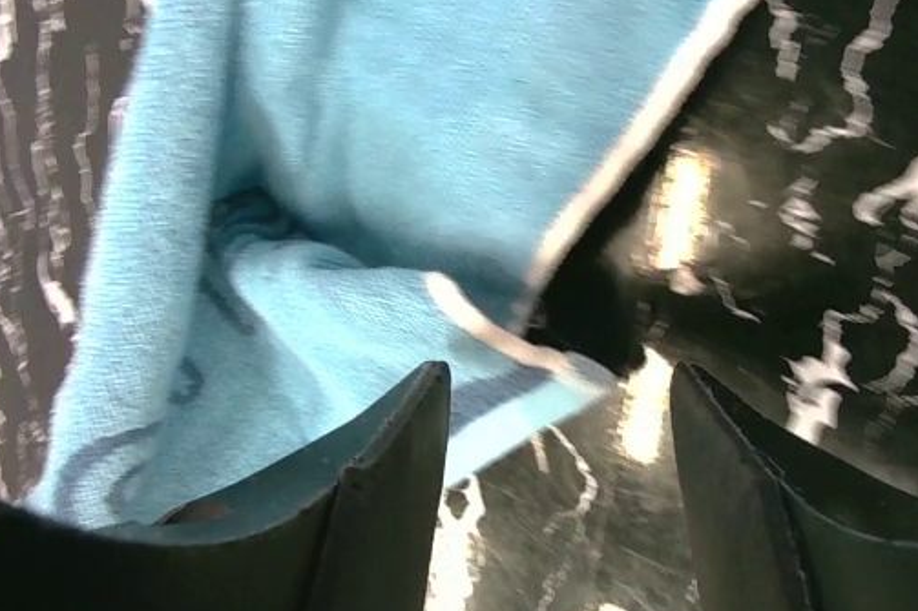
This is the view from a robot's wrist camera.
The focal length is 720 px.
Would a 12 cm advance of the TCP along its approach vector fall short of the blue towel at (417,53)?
No.

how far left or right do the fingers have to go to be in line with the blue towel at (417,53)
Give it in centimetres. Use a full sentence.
Seen from the wrist camera, the blue towel at (417,53) is offset from the fingertips by 3.5 cm to the left.

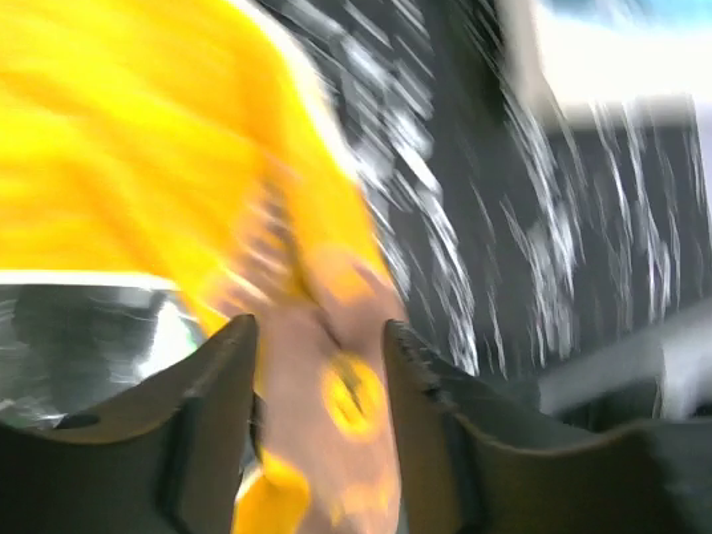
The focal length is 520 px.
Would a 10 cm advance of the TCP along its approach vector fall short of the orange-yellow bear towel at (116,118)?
Yes.

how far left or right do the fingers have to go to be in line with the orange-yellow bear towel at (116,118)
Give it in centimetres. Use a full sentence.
Seen from the wrist camera, the orange-yellow bear towel at (116,118) is offset from the fingertips by 12.1 cm to the left.

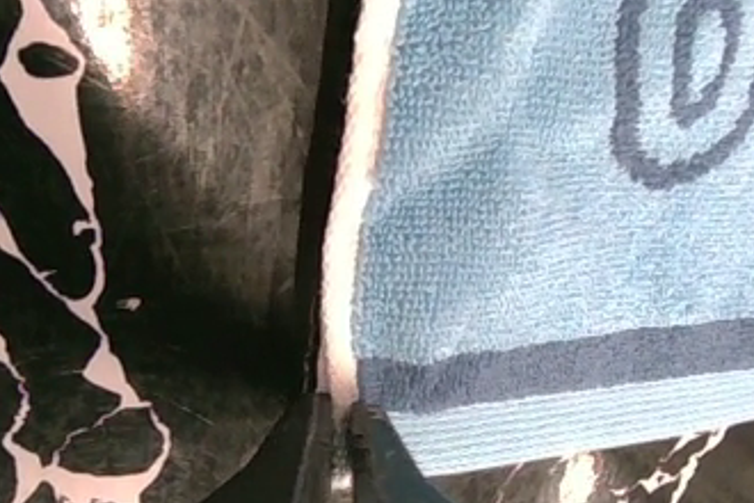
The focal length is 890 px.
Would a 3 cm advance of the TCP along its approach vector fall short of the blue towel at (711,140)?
Yes.

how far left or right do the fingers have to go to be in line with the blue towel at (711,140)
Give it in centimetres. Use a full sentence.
Seen from the wrist camera, the blue towel at (711,140) is offset from the fingertips by 6.7 cm to the right.

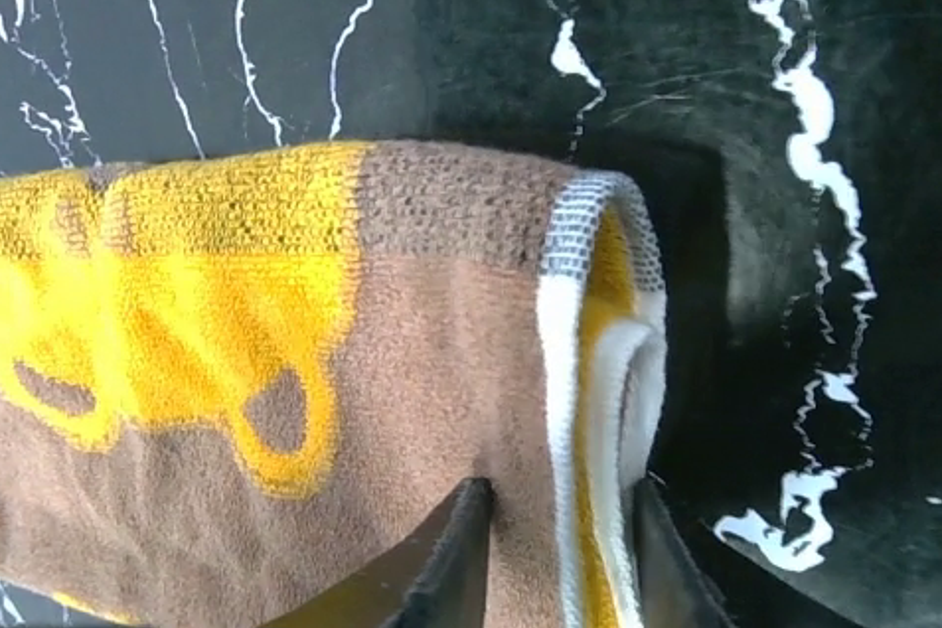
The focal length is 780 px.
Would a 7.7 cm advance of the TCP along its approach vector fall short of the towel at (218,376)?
No.

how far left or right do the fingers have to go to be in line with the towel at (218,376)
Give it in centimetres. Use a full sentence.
Seen from the wrist camera, the towel at (218,376) is offset from the fingertips by 8.2 cm to the left.

